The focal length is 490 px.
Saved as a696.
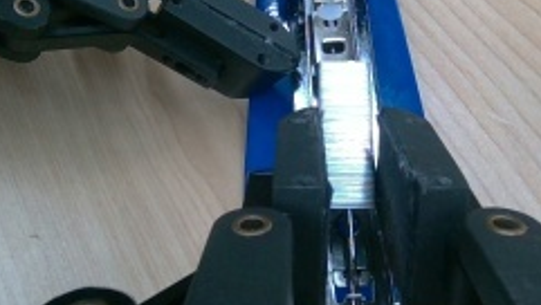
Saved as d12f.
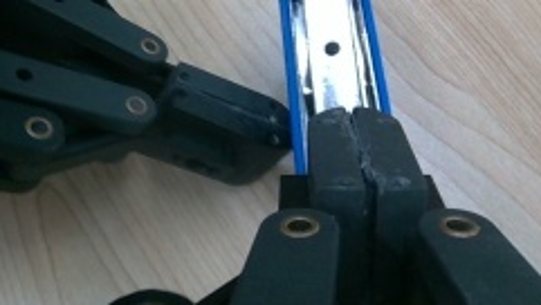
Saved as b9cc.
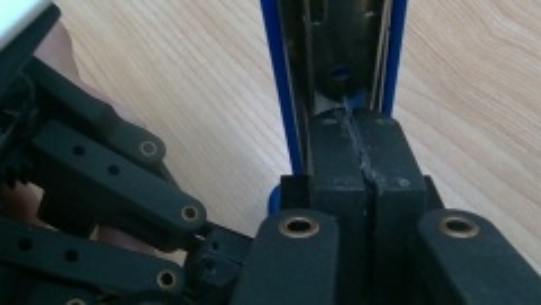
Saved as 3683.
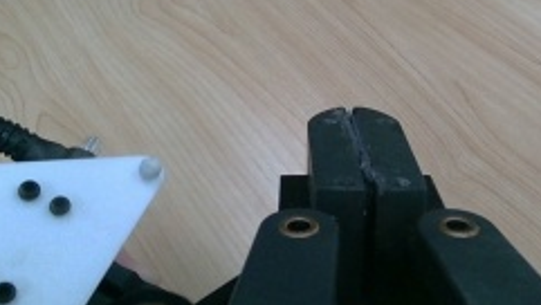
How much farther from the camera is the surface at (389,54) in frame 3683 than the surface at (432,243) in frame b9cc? 25.6 cm
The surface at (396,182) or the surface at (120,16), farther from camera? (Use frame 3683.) the surface at (120,16)
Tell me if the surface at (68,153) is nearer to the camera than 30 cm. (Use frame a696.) yes
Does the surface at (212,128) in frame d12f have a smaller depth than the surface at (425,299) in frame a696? no
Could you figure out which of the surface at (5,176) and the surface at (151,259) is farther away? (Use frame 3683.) the surface at (151,259)
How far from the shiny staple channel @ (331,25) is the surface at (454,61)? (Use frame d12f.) 7.1 cm
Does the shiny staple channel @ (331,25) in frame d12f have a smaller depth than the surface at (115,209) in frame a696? yes
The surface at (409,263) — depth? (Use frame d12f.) 7.6 cm
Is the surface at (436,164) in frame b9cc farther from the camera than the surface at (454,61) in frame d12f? yes
